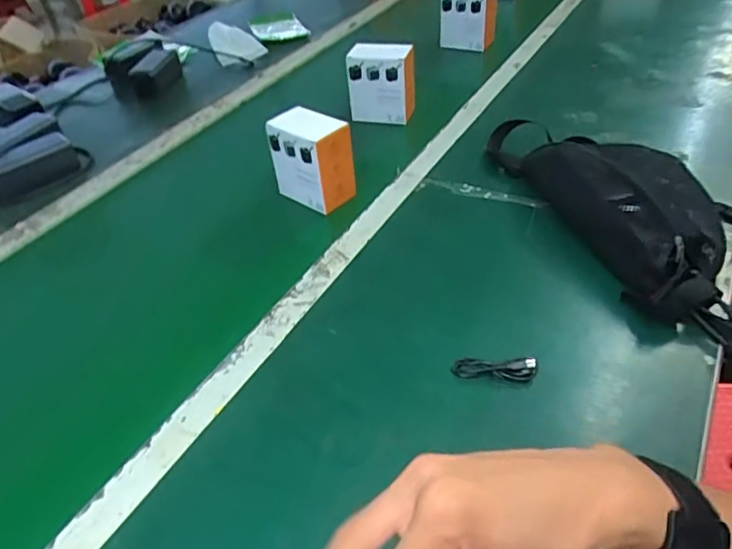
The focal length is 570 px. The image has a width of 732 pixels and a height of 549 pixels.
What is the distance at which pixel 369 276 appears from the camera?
640mm

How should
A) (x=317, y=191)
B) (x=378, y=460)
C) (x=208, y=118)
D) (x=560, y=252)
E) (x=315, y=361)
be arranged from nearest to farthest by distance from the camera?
(x=378, y=460), (x=315, y=361), (x=560, y=252), (x=317, y=191), (x=208, y=118)

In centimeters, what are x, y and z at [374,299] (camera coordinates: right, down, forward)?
(0.9, 2.8, 61.9)

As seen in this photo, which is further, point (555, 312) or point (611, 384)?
point (555, 312)

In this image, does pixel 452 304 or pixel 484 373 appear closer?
pixel 484 373

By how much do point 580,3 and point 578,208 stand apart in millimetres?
746

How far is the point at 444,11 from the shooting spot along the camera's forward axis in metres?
1.142

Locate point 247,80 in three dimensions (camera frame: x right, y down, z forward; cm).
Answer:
(-24.4, -40.2, 117.6)

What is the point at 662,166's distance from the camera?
2.167 feet

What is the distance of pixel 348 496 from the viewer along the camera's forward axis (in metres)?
0.474

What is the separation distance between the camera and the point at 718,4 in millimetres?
1092

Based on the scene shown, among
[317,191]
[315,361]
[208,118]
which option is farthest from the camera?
[208,118]

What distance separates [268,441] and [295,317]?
0.153 m

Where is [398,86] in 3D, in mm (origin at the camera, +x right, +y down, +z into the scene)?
(53, -302, 918)

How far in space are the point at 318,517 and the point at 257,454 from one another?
0.264ft

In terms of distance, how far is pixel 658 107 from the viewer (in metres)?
0.859

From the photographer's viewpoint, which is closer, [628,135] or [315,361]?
[315,361]

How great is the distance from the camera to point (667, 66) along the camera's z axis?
944mm

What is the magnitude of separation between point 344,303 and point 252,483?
208 mm

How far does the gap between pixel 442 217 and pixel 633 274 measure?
24.7cm

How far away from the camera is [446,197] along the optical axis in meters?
0.770

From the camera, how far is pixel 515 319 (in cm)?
59.1

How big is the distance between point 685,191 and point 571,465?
506 mm
